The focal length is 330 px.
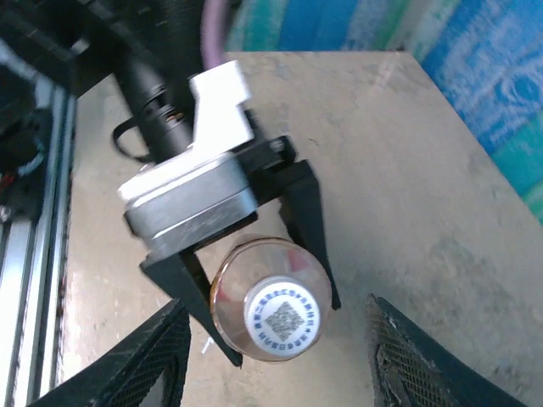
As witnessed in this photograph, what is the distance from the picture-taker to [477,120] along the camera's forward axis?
658 millimetres

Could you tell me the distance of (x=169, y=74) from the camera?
0.593 feet

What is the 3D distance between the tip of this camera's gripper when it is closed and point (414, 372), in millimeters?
42

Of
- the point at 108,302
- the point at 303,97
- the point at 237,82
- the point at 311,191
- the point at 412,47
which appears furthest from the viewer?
the point at 412,47

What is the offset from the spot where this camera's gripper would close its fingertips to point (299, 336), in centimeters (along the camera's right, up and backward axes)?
(1.0, -2.1, -3.6)

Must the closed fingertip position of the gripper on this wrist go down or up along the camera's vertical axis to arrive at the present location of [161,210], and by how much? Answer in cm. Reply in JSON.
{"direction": "up", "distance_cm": 3.0}

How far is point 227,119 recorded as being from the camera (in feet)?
0.399

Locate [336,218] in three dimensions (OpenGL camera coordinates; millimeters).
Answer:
(95, -24, -486)

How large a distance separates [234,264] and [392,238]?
36.8cm

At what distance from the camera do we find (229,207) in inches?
4.61

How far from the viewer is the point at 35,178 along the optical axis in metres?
0.434

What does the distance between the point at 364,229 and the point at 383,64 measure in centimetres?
44.2

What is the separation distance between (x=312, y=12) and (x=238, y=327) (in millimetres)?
727

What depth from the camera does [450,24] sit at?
691 mm

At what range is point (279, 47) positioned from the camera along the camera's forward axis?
76.2cm

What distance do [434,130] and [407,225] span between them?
0.811 feet

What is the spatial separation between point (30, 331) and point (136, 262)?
0.403 feet

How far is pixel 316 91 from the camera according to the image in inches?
25.29

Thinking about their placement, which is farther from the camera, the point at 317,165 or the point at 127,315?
the point at 317,165

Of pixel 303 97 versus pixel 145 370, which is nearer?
pixel 145 370

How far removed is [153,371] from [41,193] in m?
0.454

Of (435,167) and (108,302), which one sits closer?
(108,302)

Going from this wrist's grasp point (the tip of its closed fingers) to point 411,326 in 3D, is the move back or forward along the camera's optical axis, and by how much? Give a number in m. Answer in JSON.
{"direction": "back", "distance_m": 0.023}

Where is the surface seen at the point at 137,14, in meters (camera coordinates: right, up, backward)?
(-0.070, 0.097, -0.171)

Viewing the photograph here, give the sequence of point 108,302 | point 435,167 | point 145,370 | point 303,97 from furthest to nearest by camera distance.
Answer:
point 303,97
point 435,167
point 108,302
point 145,370

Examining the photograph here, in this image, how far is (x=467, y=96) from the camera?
67.0 centimetres

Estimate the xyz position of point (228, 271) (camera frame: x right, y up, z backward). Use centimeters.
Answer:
(-2.2, -3.6, -17.2)
